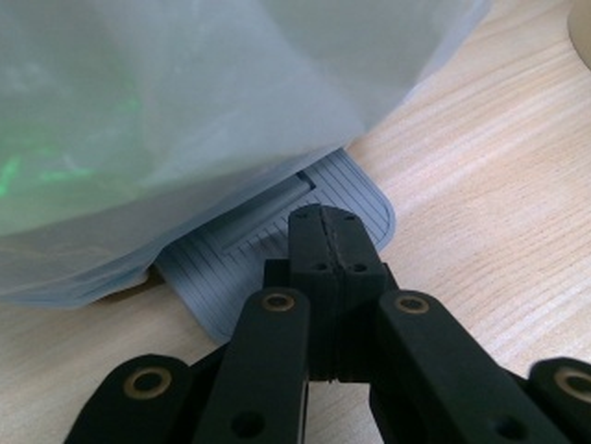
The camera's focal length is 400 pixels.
**Question:** 6 centimeters — is point [150, 317] closer than that to the camera?
[1] No
[2] Yes
**Answer:** 1

**Question:** Guess how far point [582, 411] is from the lens.
[1] 5.2 centimeters
[2] 27.1 centimeters
[3] 15.6 centimeters
[4] 9.0 centimeters
**Answer:** 1

**Question:** Determine whether point [506, 113] or point [551, 278] is closer to the camera.
[1] point [506, 113]
[2] point [551, 278]
**Answer:** 2

**Question:** Distance, point [218, 283] to point [551, 278]?
[1] 21.8 centimeters
[2] 10.5 centimeters
**Answer:** 2

**Question:** distance camera point [218, 283]
[1] 8.3 centimeters
[2] 4.1 centimeters
[3] 11.7 centimeters
[4] 5.8 centimeters
**Answer:** 3

**Question:** Please report how much more distance separates the camera from point [523, 121] than from point [39, 324].
[1] 5.8 centimeters
[2] 3.4 centimeters
**Answer:** 1

